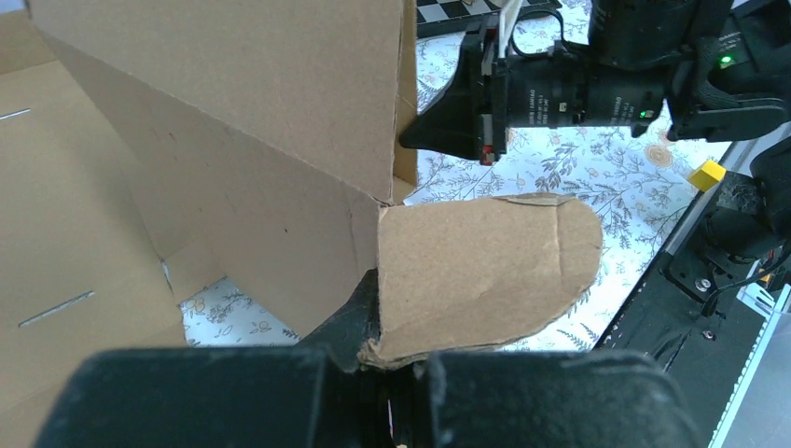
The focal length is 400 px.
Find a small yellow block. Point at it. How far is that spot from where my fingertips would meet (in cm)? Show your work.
Where the fingertips would meet: at (391, 279), depth ≈ 14.9 cm
Small yellow block: at (704, 177), depth ≈ 49.6 cm
Forward = object depth - fingertip depth = 49.6 - 14.9 = 34.7 cm
Right of the fingertips ≈ 38.6 cm
Down from the fingertips ≈ -8.2 cm
Distance = √(forward² + right² + down²) = √(34.7² + 38.6² + (-8.2)²) = 52.5 cm
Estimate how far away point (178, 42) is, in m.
0.151
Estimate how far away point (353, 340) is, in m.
0.081
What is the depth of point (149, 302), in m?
0.368
